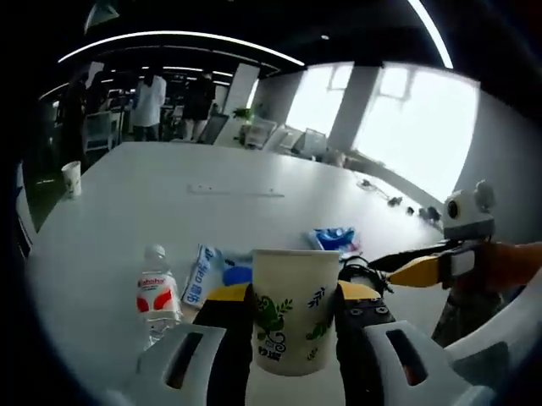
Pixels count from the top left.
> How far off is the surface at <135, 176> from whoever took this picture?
It's about 39.4 centimeters away.
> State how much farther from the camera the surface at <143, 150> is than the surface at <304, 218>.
9.9 centimeters farther.
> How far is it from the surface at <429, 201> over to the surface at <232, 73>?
Roughly 592.4 centimeters in a straight line.
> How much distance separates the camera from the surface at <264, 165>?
Close to 84.0 centimeters.
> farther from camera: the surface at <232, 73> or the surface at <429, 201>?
The surface at <232, 73> lies farther out.
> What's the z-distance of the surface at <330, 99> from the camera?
About 303.7 centimeters.
